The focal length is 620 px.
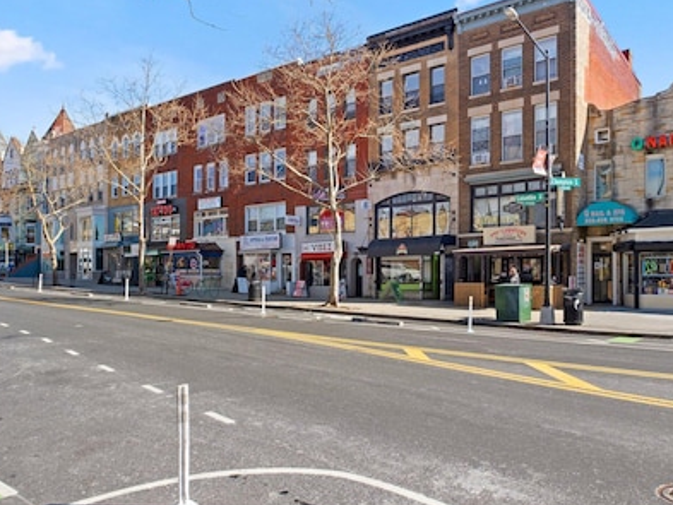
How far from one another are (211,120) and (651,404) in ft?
133

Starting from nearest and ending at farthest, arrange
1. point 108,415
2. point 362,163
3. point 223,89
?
point 108,415
point 362,163
point 223,89

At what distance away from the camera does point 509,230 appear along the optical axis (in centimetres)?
2749

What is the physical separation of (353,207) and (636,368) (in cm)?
2508

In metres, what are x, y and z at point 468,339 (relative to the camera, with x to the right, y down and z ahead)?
(3.22, 2.10, 15.14)

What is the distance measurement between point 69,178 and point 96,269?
1065 centimetres

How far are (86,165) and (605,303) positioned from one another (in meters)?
44.8

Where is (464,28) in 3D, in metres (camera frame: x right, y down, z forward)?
(6.47, -11.31, 30.31)

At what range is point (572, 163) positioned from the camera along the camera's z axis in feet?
87.0

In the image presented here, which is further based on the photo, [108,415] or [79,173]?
[79,173]

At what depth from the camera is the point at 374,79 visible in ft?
111

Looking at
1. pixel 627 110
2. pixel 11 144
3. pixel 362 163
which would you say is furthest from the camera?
pixel 11 144

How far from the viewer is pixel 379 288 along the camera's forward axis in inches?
1302

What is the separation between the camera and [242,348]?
13.0m

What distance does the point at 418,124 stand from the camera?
3192 centimetres

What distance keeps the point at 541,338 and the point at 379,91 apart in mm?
21285

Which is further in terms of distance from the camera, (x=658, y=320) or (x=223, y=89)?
(x=223, y=89)

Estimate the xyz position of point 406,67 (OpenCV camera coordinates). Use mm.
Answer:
(3756, -9892, 32519)

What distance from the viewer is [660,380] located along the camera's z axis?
30.8 feet

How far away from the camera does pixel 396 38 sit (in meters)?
33.3

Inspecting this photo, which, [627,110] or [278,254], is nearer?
[627,110]

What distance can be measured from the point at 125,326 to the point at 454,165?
18298mm

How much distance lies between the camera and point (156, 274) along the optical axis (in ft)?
160
